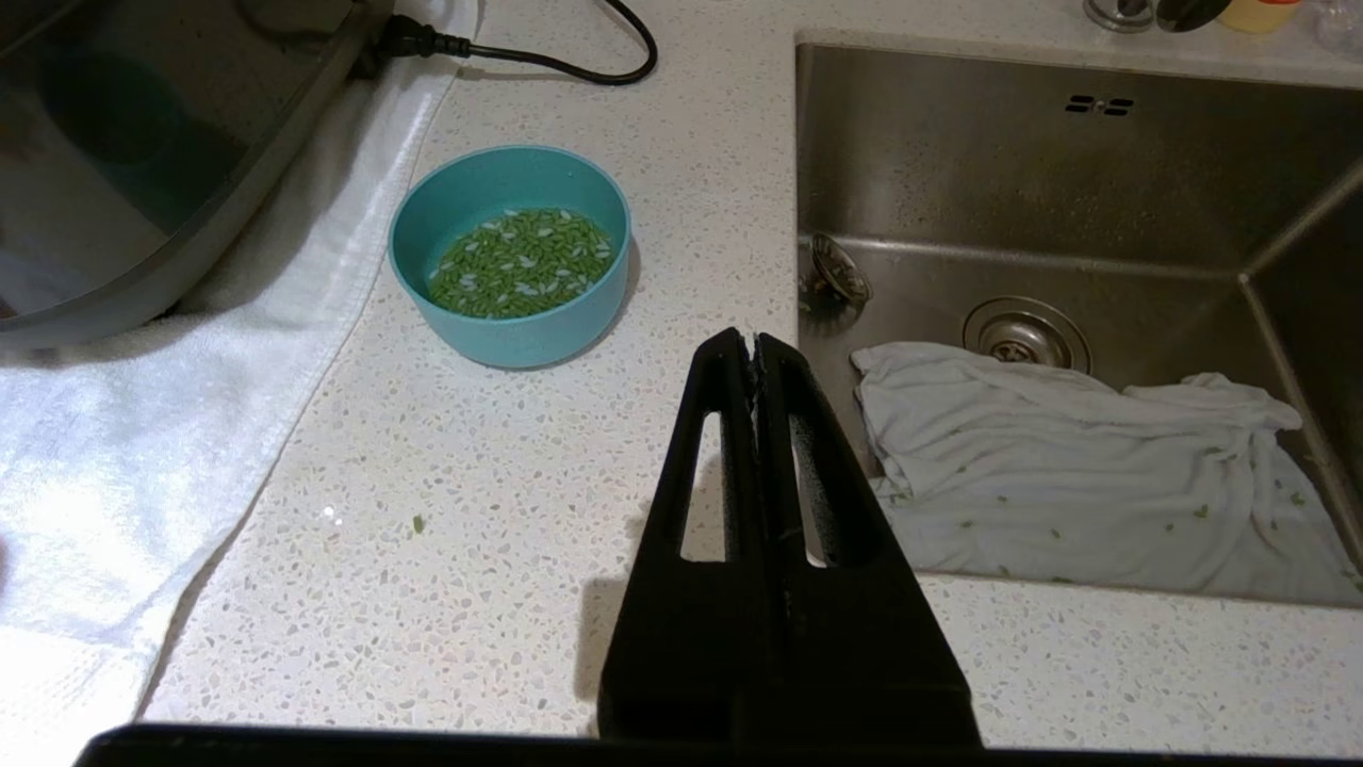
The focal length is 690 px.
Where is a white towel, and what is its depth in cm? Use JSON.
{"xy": [160, 425], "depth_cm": 32.2}
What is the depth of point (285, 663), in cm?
27.9
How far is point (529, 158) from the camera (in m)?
0.348
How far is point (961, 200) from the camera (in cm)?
60.7
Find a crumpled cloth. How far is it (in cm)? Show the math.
Pixel: (1087, 468)
Endpoints: (872, 452), (1315, 490)
Size in pixels = √((1315 - 872)² + (490 - 452)²) = 445 px
True size ≈ 36.7 cm
Depth = focal length × true size / size in pixels = 690 × 36.7 / 445 = 56.9 cm
